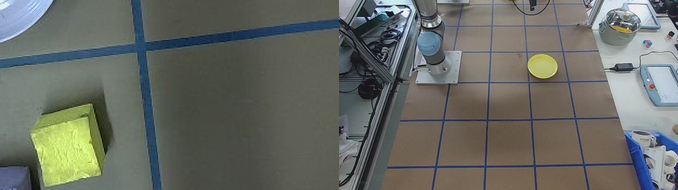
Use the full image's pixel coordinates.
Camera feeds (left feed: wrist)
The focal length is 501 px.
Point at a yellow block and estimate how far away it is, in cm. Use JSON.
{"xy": [68, 147], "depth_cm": 50.0}
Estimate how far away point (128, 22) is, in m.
0.54
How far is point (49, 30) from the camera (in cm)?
54.7
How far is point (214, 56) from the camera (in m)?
0.54
